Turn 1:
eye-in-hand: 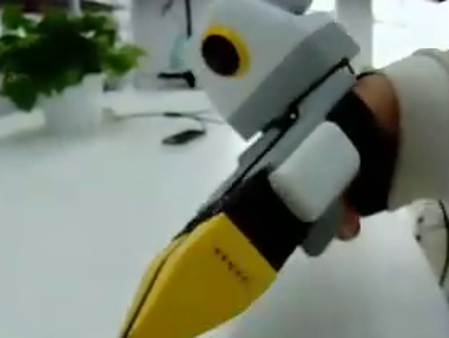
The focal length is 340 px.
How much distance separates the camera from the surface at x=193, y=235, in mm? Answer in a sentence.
The surface at x=193, y=235 sits 100 mm from the camera.

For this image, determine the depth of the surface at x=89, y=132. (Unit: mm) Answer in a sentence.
The z-distance from the camera to the surface at x=89, y=132 is 701 mm.

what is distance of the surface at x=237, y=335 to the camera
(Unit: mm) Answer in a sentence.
The range from the camera to the surface at x=237, y=335 is 171 mm.

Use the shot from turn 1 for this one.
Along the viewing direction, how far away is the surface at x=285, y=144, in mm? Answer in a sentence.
The distance from the camera to the surface at x=285, y=144 comes out to 123 mm.

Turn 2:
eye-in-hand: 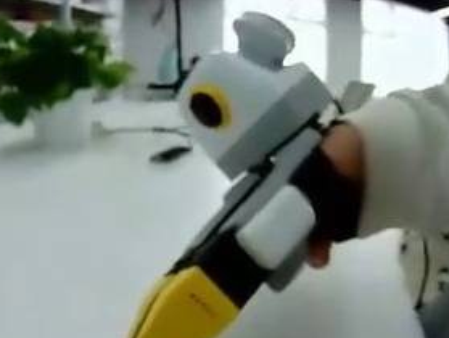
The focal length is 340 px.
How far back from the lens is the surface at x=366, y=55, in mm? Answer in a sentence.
The depth of the surface at x=366, y=55 is 4883 mm.

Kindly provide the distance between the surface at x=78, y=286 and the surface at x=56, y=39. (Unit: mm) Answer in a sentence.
Between the surface at x=78, y=286 and the surface at x=56, y=39, the distance is 581 mm.

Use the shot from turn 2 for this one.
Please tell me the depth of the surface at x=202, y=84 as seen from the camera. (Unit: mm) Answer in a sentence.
The distance from the camera to the surface at x=202, y=84 is 186 mm.

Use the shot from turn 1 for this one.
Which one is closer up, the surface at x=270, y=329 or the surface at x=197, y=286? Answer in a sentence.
Between the surface at x=270, y=329 and the surface at x=197, y=286, the one that comes first in depth is the surface at x=197, y=286.

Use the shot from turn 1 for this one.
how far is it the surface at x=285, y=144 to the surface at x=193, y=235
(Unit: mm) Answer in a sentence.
The distance of the surface at x=285, y=144 from the surface at x=193, y=235 is about 49 mm.

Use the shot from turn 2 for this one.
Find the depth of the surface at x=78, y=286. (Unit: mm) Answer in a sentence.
The distance from the camera to the surface at x=78, y=286 comes out to 233 mm.

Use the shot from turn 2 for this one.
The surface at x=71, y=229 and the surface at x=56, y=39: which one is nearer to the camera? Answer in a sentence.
Of the surface at x=71, y=229 and the surface at x=56, y=39, the one in front from the camera's view is the surface at x=71, y=229.

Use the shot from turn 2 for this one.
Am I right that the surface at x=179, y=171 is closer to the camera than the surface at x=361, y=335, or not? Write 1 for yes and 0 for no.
0

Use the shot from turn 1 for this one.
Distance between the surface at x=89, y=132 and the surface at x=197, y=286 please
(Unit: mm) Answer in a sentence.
The Euclidean distance from the surface at x=89, y=132 to the surface at x=197, y=286 measures 679 mm.

